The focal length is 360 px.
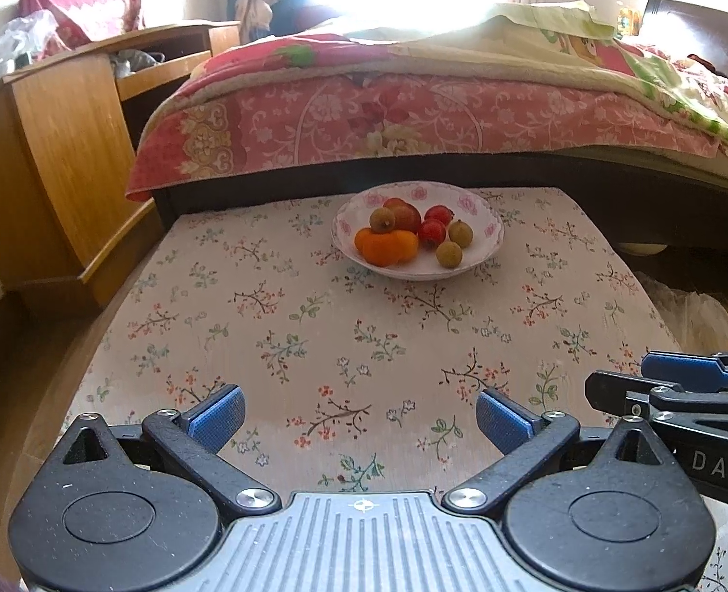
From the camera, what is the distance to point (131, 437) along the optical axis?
8.0cm

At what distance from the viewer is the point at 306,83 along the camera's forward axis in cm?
42.0

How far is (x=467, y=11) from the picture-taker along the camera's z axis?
40.4 cm

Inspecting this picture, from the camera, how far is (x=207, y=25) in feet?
3.356

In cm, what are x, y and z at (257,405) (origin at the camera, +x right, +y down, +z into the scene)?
(-8.2, 8.4, 26.1)

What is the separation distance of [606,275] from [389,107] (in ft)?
1.097

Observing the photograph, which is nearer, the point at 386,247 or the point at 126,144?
the point at 386,247

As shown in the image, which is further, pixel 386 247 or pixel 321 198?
pixel 321 198

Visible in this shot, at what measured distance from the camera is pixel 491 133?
0.431m

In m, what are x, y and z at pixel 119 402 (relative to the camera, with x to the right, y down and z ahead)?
(-0.218, 0.093, 0.259)

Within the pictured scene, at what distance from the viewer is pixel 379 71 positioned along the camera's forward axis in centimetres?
40.8

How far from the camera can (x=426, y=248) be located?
0.373m

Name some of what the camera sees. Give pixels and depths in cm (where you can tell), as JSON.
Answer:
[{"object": "white floral bowl", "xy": [480, 212], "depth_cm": 39.1}, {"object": "wooden cabinet", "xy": [60, 142]}, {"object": "pink floral cover", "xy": [413, 113], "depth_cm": 43.0}, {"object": "flowered cloth", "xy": [316, 330], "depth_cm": 31.5}]

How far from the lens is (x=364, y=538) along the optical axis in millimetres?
50

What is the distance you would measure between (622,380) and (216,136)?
518mm

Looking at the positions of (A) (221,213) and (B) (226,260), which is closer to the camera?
(B) (226,260)

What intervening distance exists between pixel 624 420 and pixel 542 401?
0.184 m

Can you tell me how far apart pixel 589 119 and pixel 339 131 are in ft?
1.197
